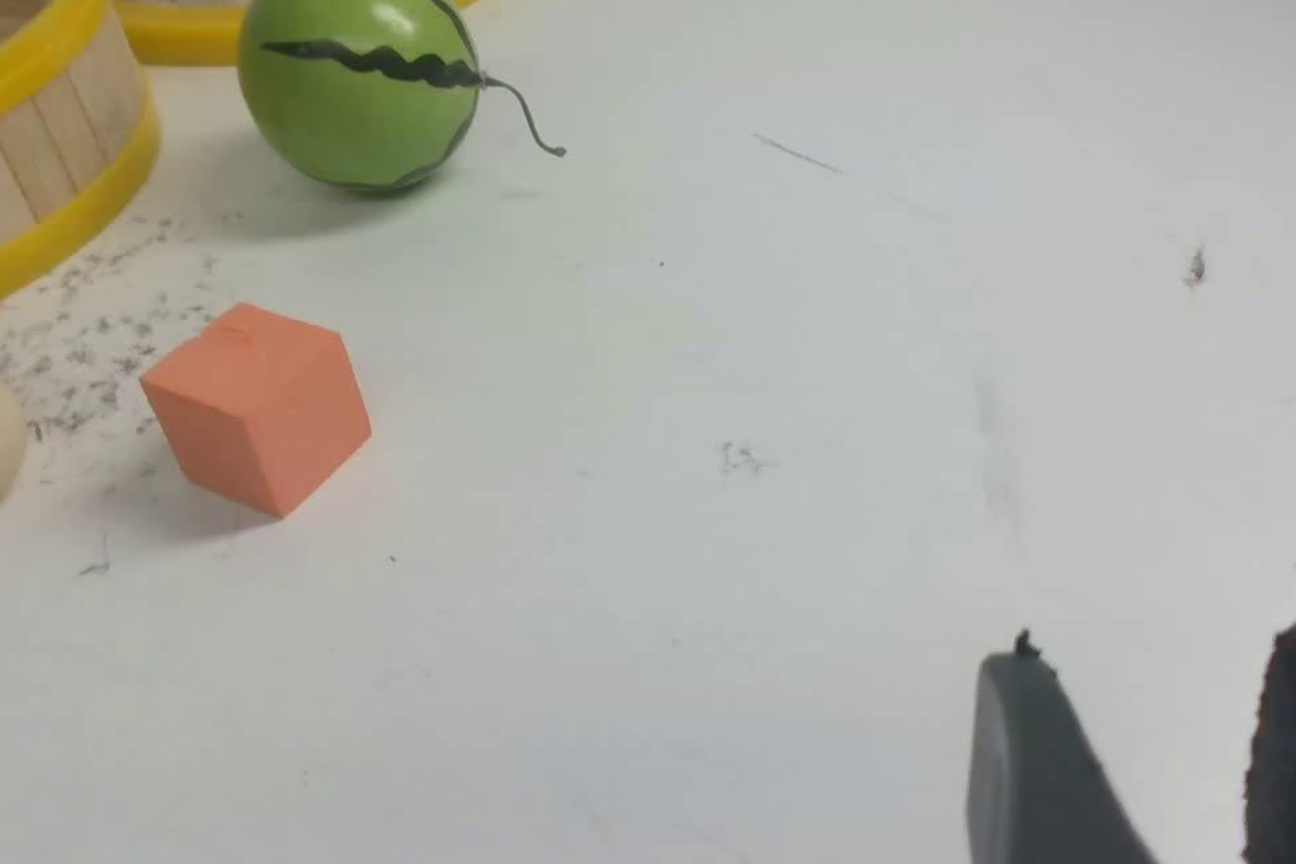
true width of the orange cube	0.053 meters
